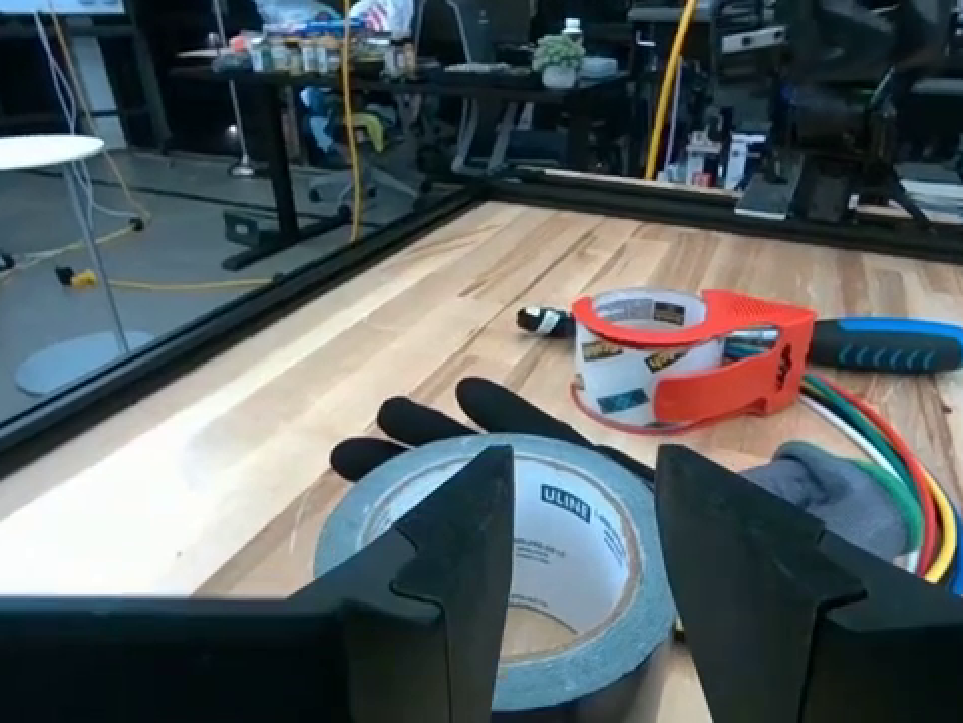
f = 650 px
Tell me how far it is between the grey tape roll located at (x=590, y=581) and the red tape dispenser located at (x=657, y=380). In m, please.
0.149 metres
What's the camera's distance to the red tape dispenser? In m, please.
0.343 metres
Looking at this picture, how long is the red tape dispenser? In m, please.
0.130 metres
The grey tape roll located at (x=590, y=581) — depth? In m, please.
0.219 metres
